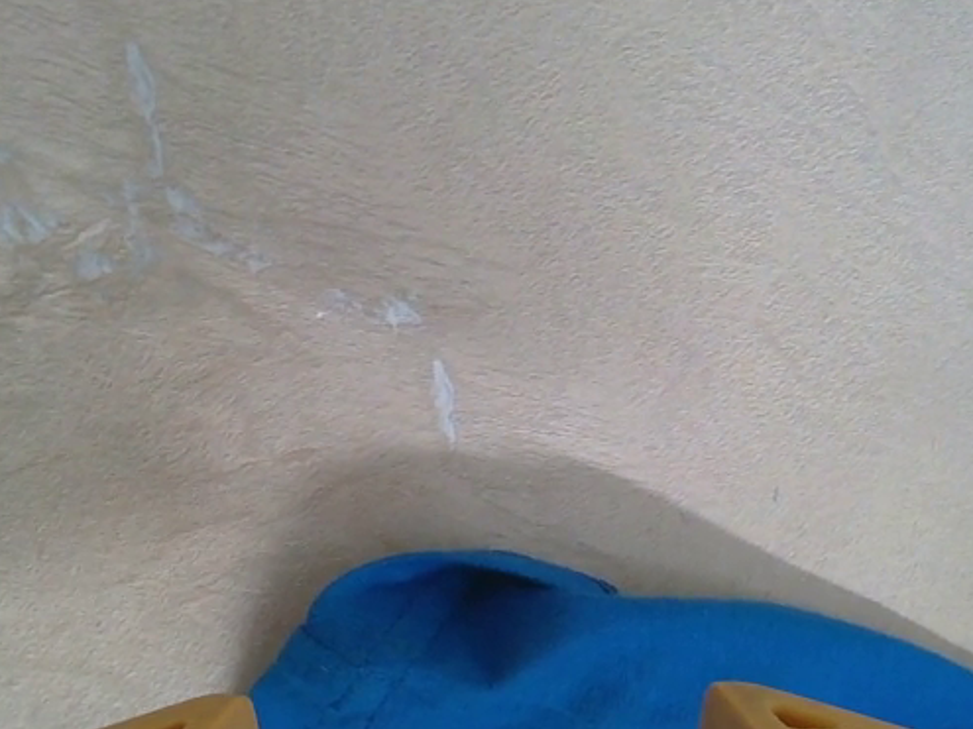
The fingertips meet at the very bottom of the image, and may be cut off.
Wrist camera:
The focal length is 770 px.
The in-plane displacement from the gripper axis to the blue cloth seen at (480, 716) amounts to 0.002 meters to the right and 0.033 meters down.
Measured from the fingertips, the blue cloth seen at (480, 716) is 0.047 meters away.
